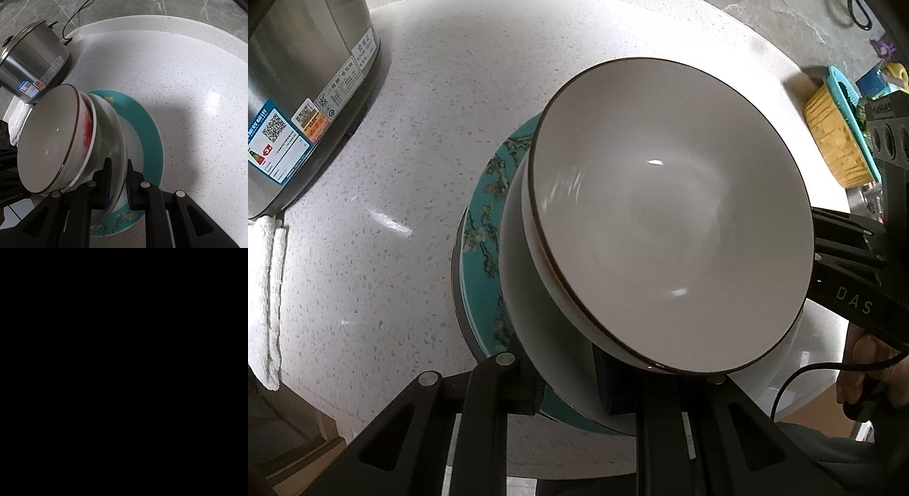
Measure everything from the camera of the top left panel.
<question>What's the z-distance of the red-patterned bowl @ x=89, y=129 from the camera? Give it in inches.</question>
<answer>3.4 in</answer>
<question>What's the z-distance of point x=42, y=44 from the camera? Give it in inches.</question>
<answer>7.9 in</answer>
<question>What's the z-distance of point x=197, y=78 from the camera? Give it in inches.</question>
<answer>7.2 in</answer>
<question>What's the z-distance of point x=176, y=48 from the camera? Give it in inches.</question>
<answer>9.2 in</answer>
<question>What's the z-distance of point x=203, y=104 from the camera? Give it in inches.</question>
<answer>6.4 in</answer>
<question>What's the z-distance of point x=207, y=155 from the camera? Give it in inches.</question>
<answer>5.2 in</answer>
